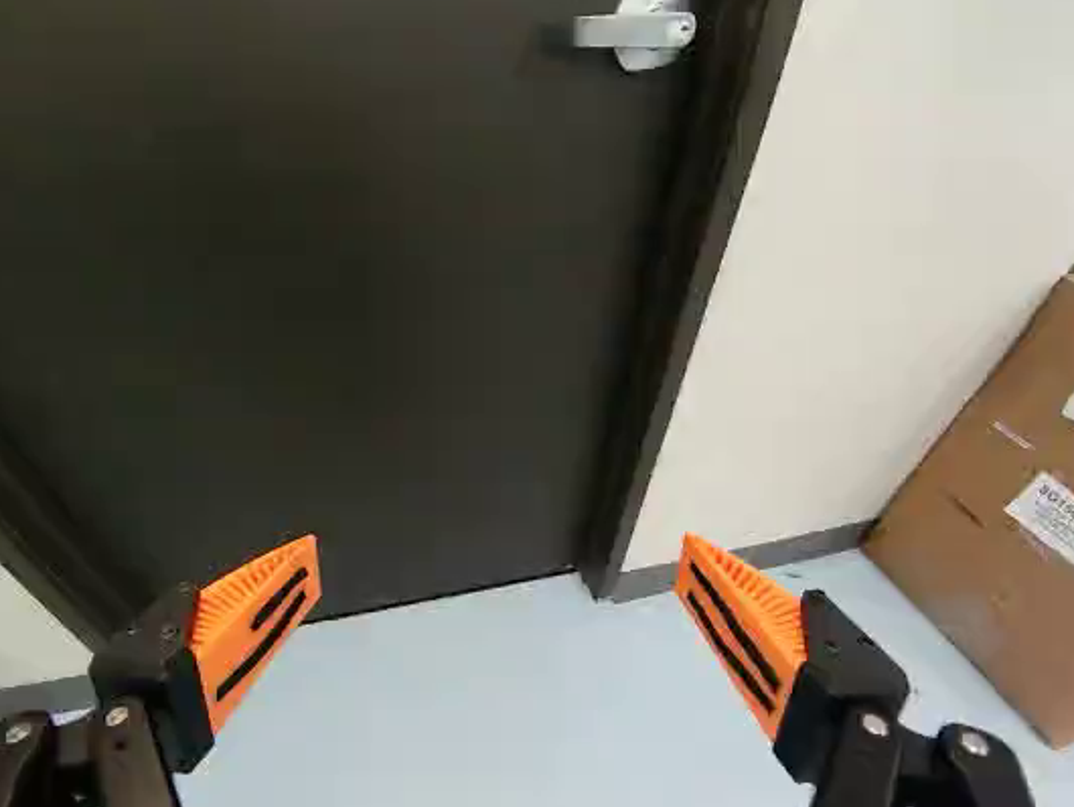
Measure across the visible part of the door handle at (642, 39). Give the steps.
Real size ≈ 7.1 cm
Opposite edges: (620, 4), (659, 65)
Size in pixels = √((659 − 620)² + (65 − 4)²) = 72 px
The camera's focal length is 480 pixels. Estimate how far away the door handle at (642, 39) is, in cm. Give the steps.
Distance = focal length × real size ÷ size in pixels = 480 × 7.1 ÷ 72 = 47.3 cm
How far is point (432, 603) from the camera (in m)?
1.052
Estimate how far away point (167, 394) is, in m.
0.652
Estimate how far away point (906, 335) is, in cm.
80.1
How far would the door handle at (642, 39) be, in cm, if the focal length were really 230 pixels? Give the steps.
Distance = focal length × real size ÷ size in pixels = 230 × 7.1 ÷ 72 = 22.7 cm
